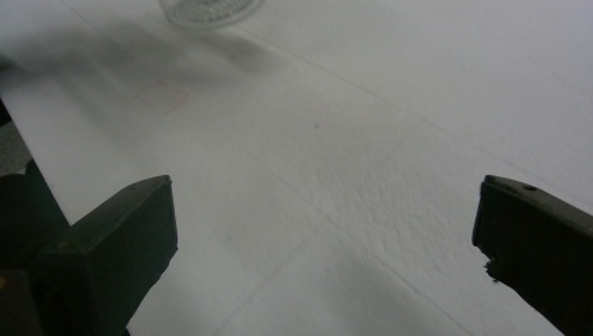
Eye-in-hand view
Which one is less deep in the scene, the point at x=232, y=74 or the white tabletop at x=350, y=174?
The white tabletop at x=350, y=174 is nearer.
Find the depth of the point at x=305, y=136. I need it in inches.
Roughly 8 in.
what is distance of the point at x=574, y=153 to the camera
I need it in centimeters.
17 cm.
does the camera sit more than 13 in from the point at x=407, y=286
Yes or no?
no
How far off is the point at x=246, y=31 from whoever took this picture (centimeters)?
About 29 cm.
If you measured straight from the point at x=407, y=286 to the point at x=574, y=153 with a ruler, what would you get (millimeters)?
126 mm
